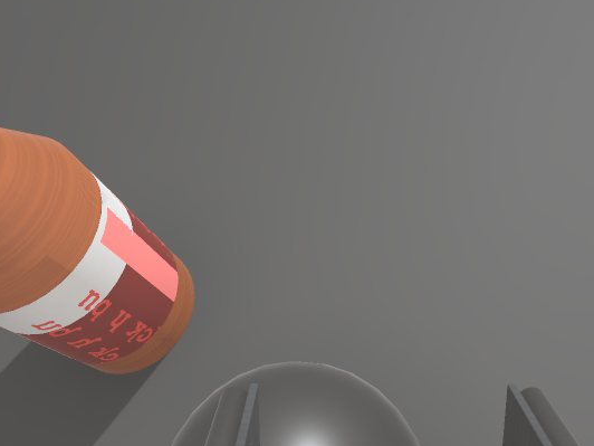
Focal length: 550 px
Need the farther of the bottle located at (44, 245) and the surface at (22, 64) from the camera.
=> the surface at (22, 64)
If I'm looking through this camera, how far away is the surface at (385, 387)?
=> around 0.177m
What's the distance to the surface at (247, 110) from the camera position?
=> around 0.246m
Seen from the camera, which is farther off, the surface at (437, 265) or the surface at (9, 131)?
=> the surface at (437, 265)
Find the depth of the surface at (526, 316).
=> around 0.176m
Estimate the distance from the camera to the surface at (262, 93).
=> around 0.249m
